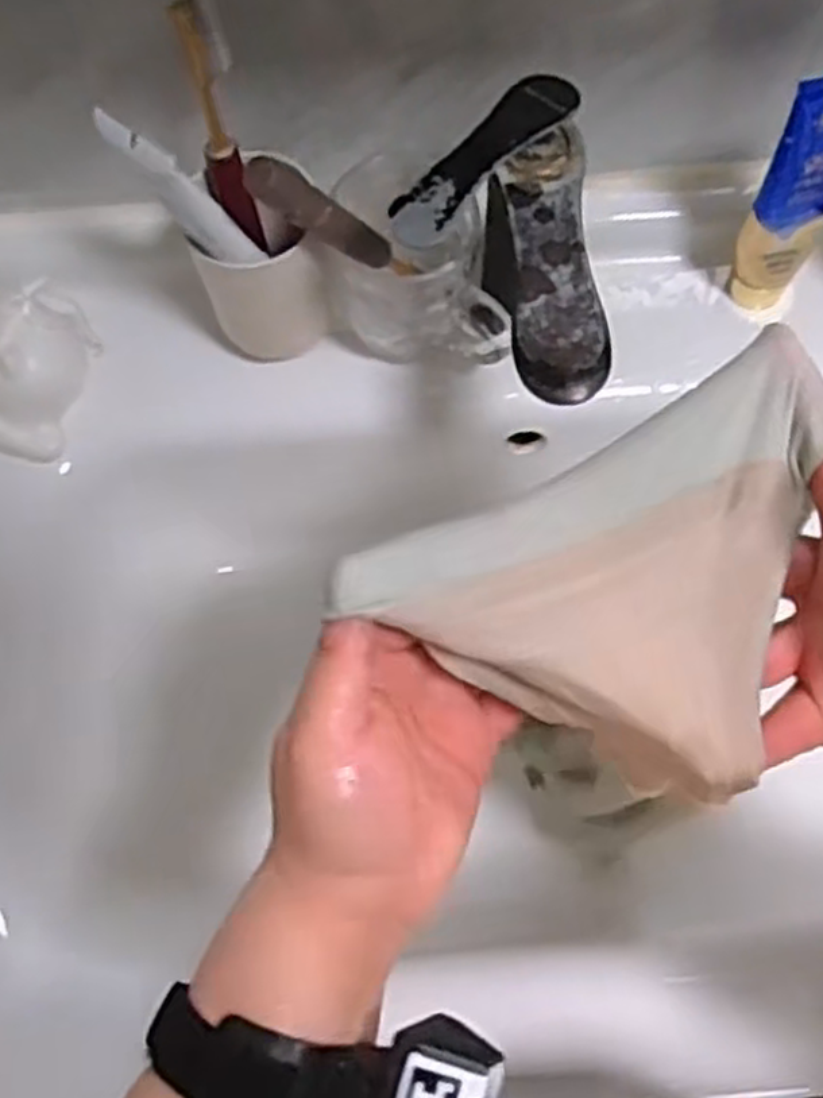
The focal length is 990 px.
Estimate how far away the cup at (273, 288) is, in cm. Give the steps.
Edge pixels: (260, 203), (325, 335)
True size ~ 7.8 cm
Size in pixels = sqrt((325 - 260)**2 + (335 - 203)**2) = 147 px
Distance from the camera = focal length * true size / size in pixels = 990 * 7.8 / 147 = 52.5 cm
